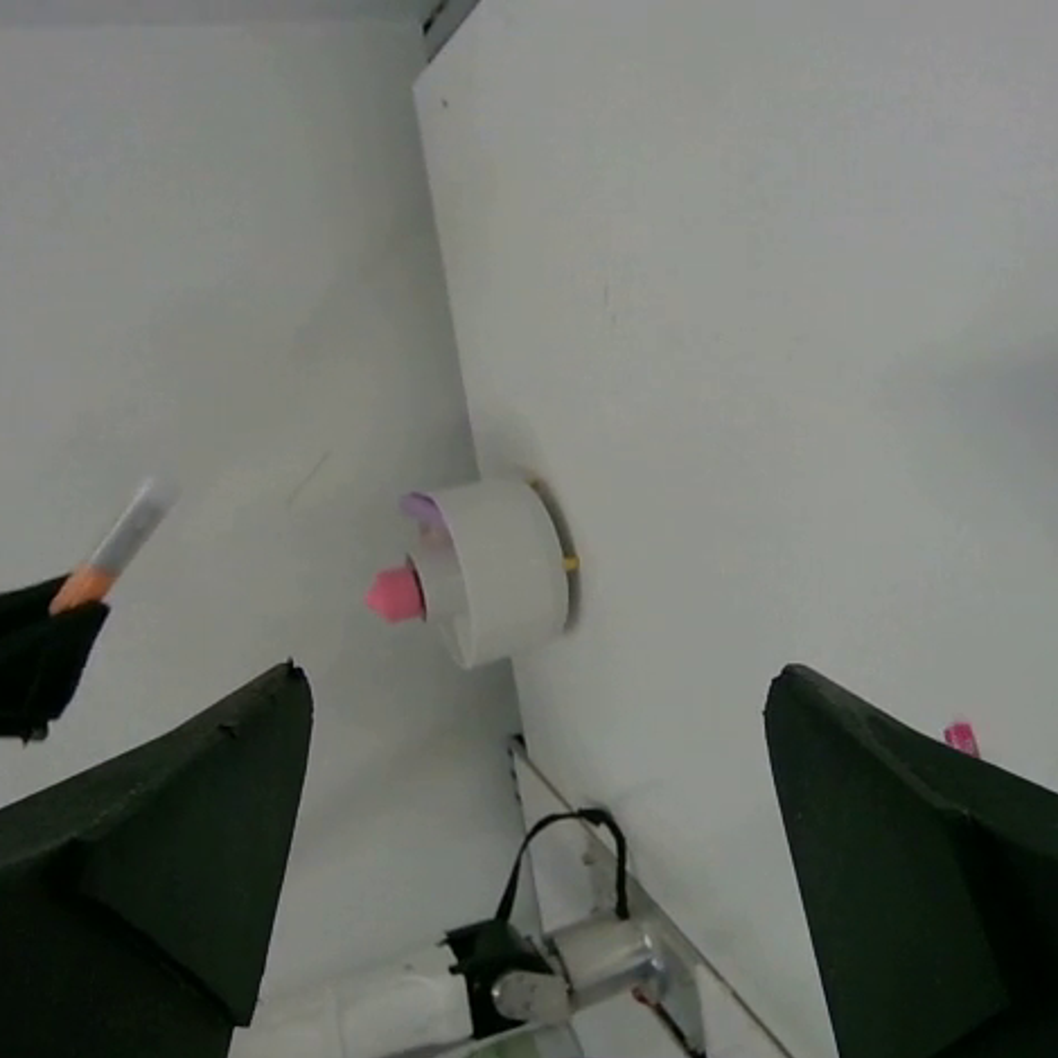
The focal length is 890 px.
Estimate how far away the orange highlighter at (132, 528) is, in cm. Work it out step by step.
Actual size: about 9.4 cm
Opposite edges: (70, 607), (167, 486)
Apparent size = sqrt((167 - 70)^2 + (607 - 486)^2) = 155 px
Depth = focal length * actual size / apparent size = 890 * 9.4 / 155 = 54.0 cm
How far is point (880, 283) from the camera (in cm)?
34.0
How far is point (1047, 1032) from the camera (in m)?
0.067
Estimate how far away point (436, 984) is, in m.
0.673
